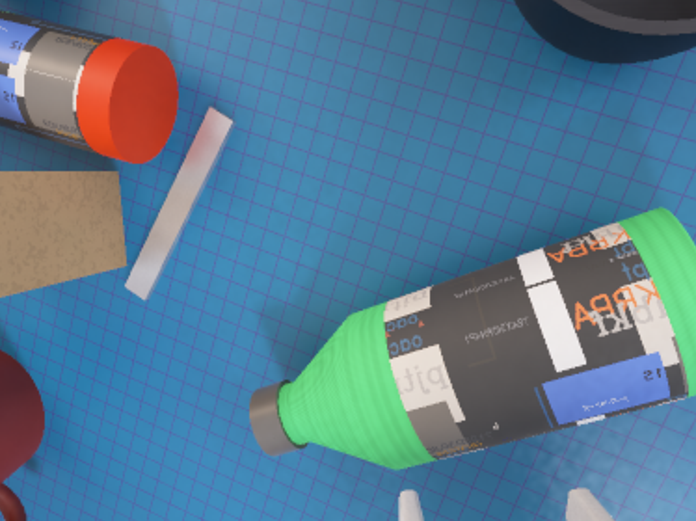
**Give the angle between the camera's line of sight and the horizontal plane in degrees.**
74

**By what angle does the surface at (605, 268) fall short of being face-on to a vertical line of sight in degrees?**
45

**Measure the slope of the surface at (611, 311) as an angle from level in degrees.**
20

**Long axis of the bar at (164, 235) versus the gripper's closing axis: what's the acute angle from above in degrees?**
59

